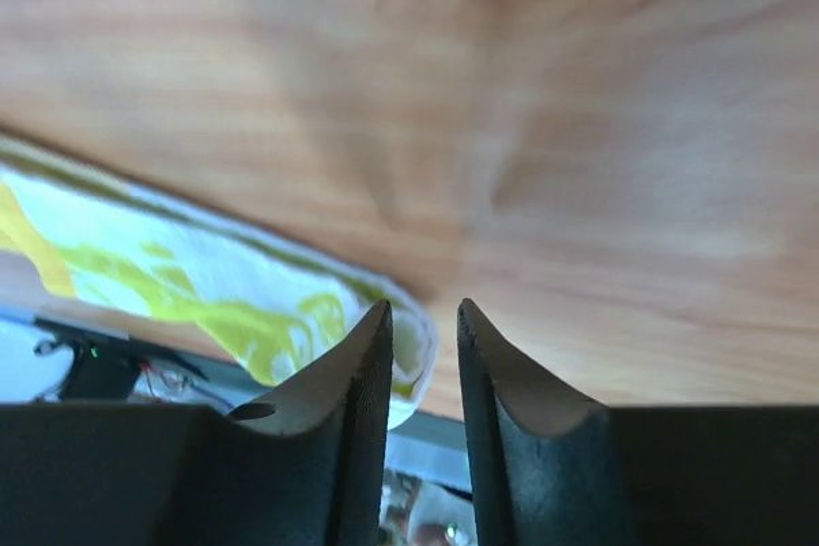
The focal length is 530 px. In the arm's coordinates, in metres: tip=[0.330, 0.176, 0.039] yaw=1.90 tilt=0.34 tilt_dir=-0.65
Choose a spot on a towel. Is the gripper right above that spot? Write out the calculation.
Towel: pixel (110, 243)
Where the gripper would land: (447, 240)
Gap right in the picture: about -0.138 m
Gap up in the picture: about -0.047 m
Picture right, in the arm's axes = (cos(yaw), sin(yaw)) = (cos(1.90), sin(1.90)) = (-0.323, 0.946)
Picture up, in the arm's axes = (-sin(yaw), cos(yaw)) = (-0.946, -0.323)
Move = gap right * picture right + gap up * picture up = -0.138 * (-0.323, 0.946) + (-0.047) * (-0.946, -0.323) = (0.089, -0.115) m
New position = tip + move = (0.330, 0.176) + (0.089, -0.115) = (0.419, 0.061) m
Distance to move = sqrt(0.089^2 + (-0.115)^2) = 0.145 m
Lined up (within 0.02 m)? 0.145 >= 0.02, so no
